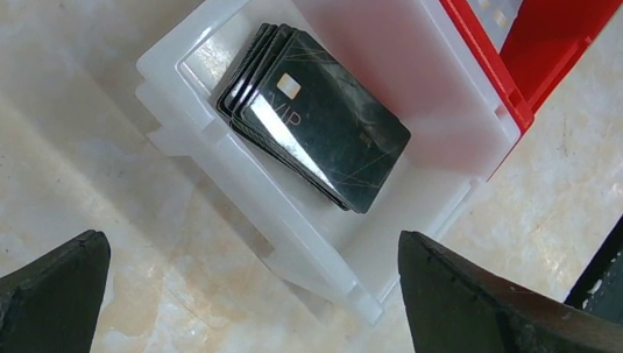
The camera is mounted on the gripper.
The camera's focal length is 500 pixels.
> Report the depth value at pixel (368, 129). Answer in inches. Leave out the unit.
10.6
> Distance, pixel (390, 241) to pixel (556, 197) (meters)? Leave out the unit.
0.176
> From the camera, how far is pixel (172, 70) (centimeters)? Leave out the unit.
16.7
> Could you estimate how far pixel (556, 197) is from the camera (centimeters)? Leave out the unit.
39.3
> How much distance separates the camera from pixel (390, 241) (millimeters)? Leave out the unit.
283
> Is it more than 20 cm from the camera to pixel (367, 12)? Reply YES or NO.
YES
